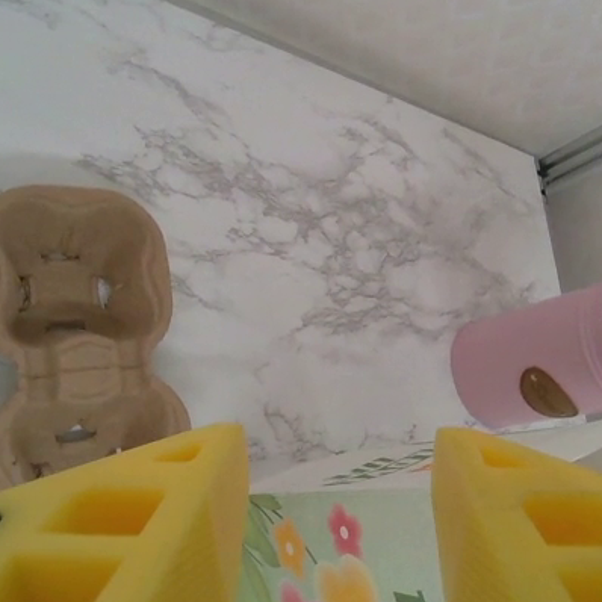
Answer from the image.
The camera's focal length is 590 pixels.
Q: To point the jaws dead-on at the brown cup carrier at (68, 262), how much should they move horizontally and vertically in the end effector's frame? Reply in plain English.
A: Aligning the claw with the brown cup carrier at (68, 262) in the gripper frame takes 17.2 centimetres left and 10.3 centimetres down.
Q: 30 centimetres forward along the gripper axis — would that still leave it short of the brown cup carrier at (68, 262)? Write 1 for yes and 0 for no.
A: 0
